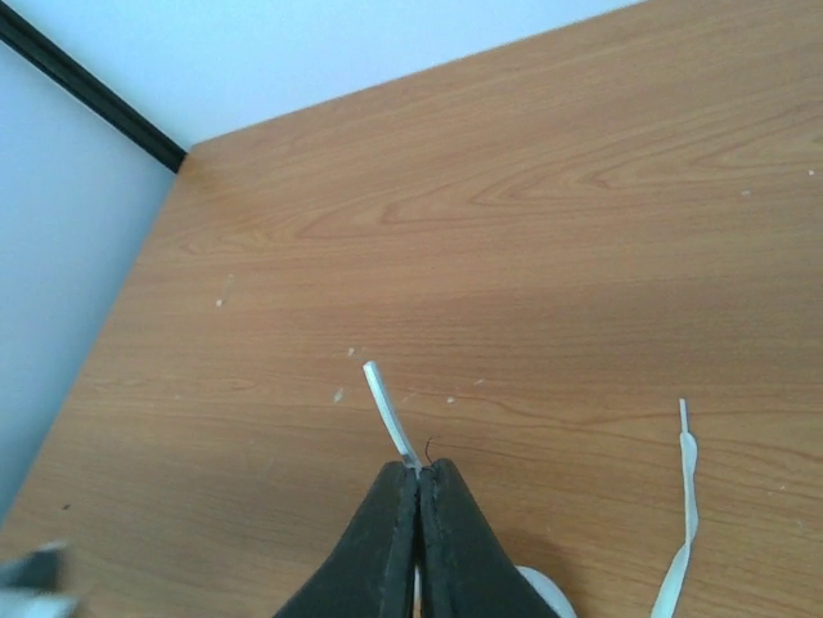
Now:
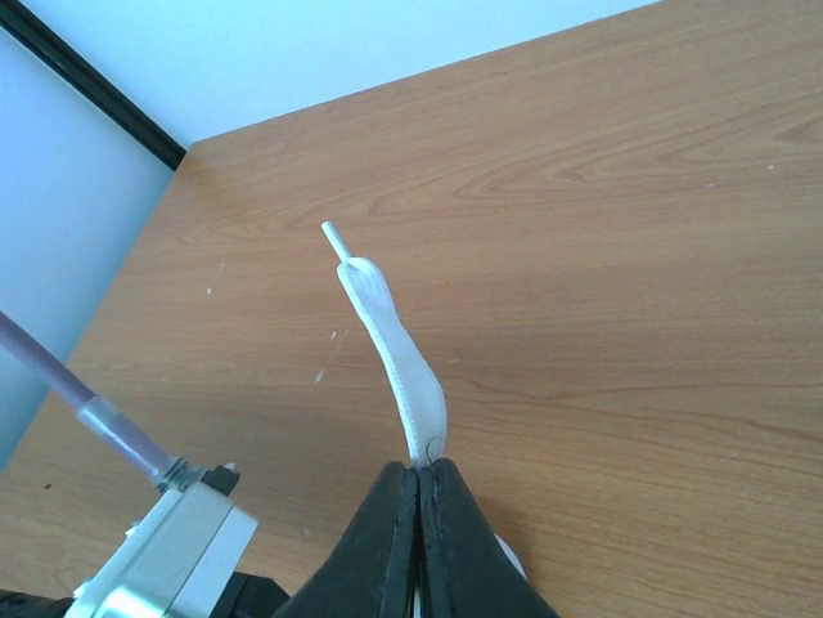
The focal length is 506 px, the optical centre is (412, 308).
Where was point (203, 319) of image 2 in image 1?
[215, 333]
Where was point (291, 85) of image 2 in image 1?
[293, 84]
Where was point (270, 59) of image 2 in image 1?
[271, 58]
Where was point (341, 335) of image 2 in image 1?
[358, 352]
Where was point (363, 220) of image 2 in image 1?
[375, 229]
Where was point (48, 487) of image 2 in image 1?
[66, 507]
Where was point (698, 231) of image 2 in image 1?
[734, 243]
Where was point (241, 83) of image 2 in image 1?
[241, 82]
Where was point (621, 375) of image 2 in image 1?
[657, 399]
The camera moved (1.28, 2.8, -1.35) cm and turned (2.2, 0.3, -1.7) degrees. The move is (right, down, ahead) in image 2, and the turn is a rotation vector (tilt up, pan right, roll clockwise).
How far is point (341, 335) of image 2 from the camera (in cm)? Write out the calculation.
Same point in image 1: (358, 352)
Lens distortion: small
Without the rotation = (358, 352) rotated by (-2.2, -0.3, 1.7) degrees = (354, 370)
Parallax in y = 370 - 335 = 35 px
Pixels from centre = 370 - 308 = 62 px
Depth = (focal length × move down - pixels from centre × move ahead) / parallax = (506 × 2.8 - 62 × (-1.35)) / 35 = (1416.8 - (-83.7)) / 35 = 1500.5 / 35 = 42.9 cm
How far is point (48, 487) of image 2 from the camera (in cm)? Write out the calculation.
Same point in image 1: (66, 507)
Lens distortion: small
Without the rotation = (66, 507) rotated by (-2.2, -0.3, 1.7) degrees = (50, 520)
Parallax in y = 520 - 487 = 33 px
Pixels from centre = 520 - 308 = 212 px
Depth = (focal length × move down - pixels from centre × move ahead) / parallax = (506 × 2.8 - 212 × (-1.35)) / 33 = (1416.8 - (-286.2)) / 33 = 1703 / 33 = 51.6 cm
